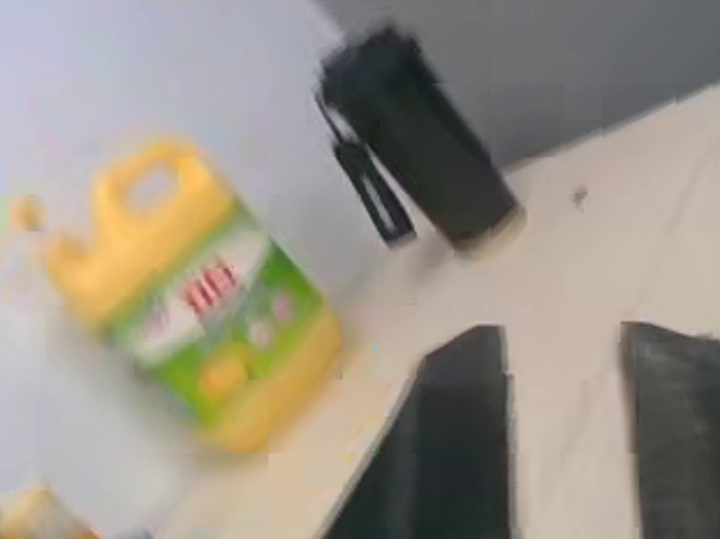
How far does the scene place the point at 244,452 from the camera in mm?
778

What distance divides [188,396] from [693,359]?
2.325ft

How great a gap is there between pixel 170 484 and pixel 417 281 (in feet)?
0.942

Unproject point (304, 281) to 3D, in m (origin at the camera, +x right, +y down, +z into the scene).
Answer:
(-0.046, 0.012, 0.814)

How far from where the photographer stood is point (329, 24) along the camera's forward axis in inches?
40.86

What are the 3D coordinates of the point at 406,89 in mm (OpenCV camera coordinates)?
(38, -146, 751)

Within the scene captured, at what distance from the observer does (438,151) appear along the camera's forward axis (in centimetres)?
76.6

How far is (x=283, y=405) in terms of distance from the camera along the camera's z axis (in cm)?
78.4

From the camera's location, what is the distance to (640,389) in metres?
0.084

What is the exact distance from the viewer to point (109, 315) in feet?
2.414

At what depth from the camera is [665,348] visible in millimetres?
81

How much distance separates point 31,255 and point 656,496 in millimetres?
775

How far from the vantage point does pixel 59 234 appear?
2.709ft

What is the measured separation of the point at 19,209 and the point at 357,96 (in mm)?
300

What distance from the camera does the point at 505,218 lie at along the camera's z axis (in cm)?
79.8

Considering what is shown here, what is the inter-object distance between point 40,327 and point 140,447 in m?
0.131

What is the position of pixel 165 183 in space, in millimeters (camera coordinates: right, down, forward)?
(-163, -72, 810)
